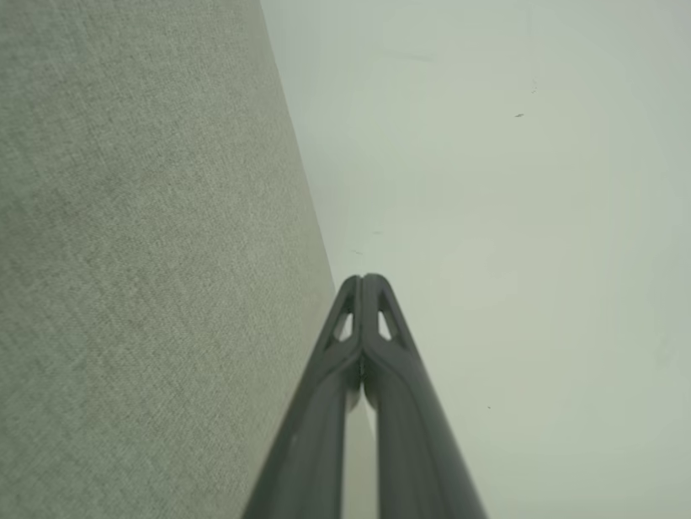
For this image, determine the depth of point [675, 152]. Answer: approximately 44.1 cm
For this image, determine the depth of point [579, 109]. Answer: approximately 45.5 cm
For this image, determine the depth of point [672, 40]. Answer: approximately 40.3 cm
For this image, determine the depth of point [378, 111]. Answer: approximately 48.3 cm
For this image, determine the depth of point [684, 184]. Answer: approximately 45.2 cm
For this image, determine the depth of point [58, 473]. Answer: approximately 13.9 cm
